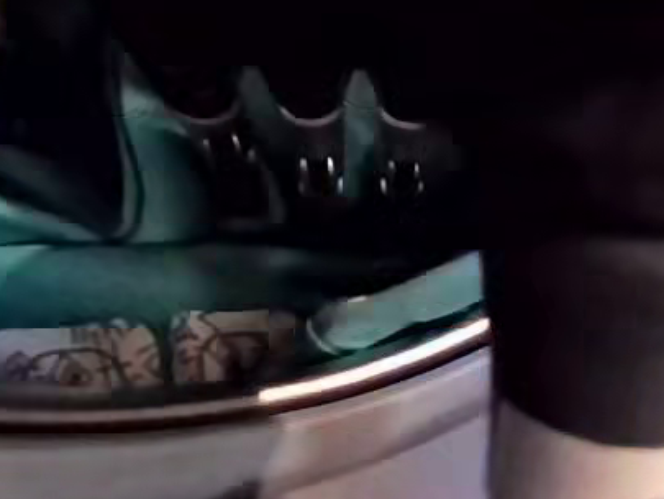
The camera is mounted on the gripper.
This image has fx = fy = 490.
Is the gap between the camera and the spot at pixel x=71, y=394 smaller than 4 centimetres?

No

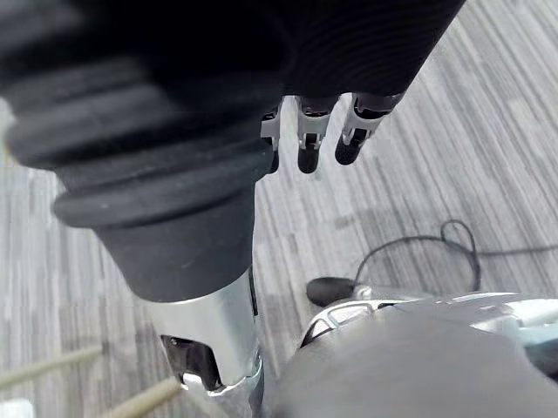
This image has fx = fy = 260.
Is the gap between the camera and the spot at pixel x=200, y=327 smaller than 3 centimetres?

No

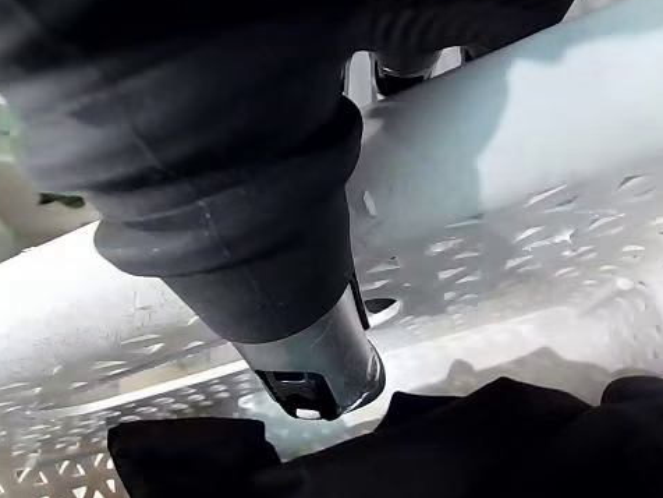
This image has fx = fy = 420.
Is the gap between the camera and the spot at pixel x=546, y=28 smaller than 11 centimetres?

Yes

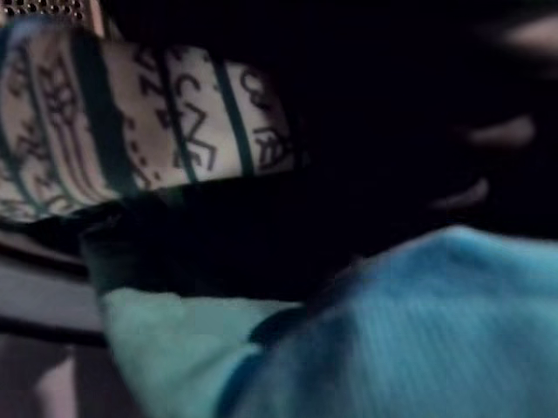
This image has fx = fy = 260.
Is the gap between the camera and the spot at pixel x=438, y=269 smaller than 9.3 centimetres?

Yes

